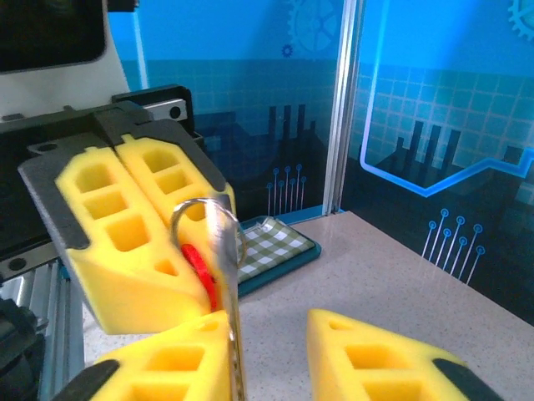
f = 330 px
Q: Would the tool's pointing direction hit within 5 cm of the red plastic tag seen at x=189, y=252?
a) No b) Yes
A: b)
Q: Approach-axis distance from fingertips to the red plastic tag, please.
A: 0.8 cm
